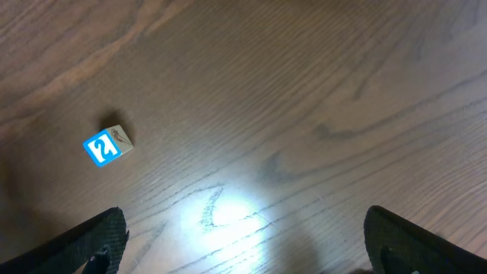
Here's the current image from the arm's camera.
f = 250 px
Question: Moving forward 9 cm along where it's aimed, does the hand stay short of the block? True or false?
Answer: true

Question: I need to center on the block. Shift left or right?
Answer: left

